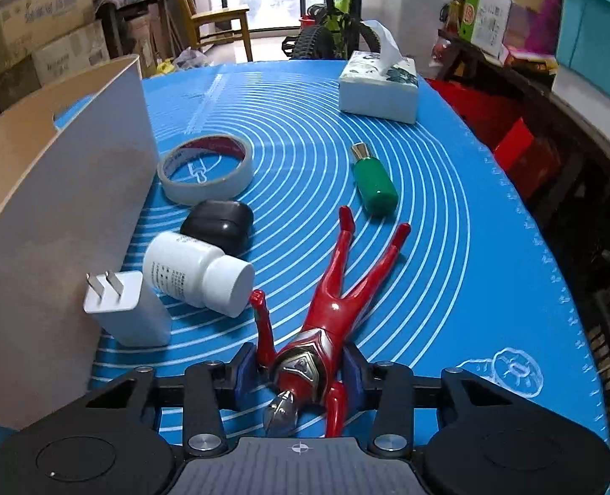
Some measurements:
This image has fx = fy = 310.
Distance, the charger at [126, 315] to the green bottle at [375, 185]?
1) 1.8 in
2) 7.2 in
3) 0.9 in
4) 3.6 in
2) 7.2 in
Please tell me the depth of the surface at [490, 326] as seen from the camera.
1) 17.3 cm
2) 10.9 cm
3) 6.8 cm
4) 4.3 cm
1) 17.3 cm
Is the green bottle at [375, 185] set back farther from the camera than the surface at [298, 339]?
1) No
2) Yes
2) Yes
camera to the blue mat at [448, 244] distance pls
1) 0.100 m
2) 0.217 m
2) 0.217 m
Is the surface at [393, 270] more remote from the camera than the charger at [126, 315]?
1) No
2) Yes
2) Yes
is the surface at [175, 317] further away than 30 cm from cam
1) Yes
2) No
2) No
